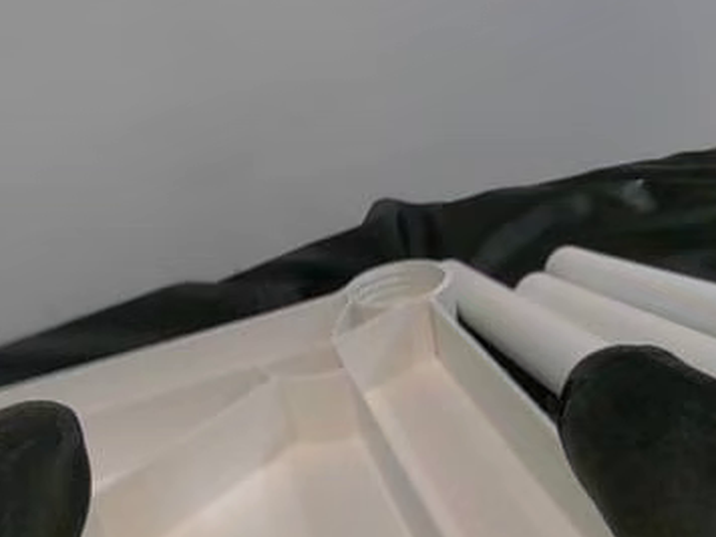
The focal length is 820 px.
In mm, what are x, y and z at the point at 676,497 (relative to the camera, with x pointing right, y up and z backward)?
(31, -23, -84)

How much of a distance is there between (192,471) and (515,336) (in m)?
0.149

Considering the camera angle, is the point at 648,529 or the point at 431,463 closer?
the point at 648,529

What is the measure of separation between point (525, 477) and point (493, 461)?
0.015 meters

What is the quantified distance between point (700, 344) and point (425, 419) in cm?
10.7

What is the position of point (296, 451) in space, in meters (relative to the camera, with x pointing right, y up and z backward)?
(-0.025, -0.075, -0.330)

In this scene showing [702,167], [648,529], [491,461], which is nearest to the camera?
[648,529]

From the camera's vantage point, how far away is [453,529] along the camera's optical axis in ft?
0.850

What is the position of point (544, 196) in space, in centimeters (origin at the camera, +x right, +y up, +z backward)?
(11.9, 4.6, -55.7)

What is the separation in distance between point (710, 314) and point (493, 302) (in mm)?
87

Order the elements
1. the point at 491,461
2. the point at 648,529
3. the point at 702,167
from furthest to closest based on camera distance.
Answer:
the point at 702,167 > the point at 491,461 > the point at 648,529

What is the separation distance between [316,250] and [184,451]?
0.241 meters

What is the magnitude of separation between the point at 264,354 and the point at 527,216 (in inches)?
8.89

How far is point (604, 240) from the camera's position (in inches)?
19.15

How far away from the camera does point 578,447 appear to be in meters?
0.103

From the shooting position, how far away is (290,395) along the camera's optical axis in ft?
1.160

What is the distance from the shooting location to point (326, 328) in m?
0.385

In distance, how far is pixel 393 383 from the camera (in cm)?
34.8

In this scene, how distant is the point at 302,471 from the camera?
31.9 cm

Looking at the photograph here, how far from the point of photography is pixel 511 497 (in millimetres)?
270

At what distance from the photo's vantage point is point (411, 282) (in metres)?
0.417

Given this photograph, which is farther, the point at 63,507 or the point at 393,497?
the point at 393,497

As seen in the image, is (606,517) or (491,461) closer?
(606,517)
